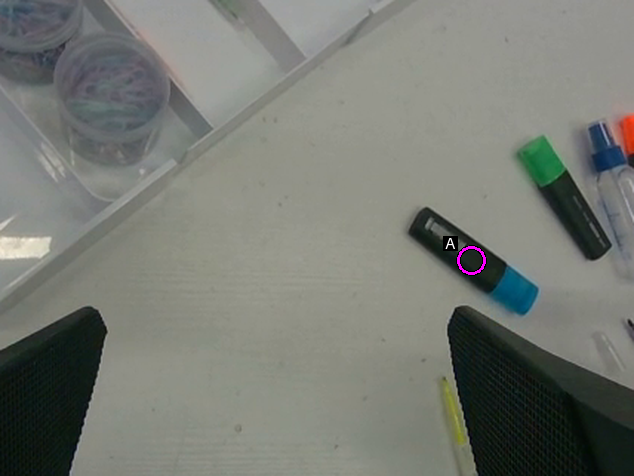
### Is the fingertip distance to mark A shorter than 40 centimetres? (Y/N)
Y

